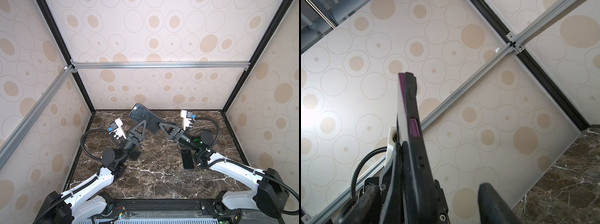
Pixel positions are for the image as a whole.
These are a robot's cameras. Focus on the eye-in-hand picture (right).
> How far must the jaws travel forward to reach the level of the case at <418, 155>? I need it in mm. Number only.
13
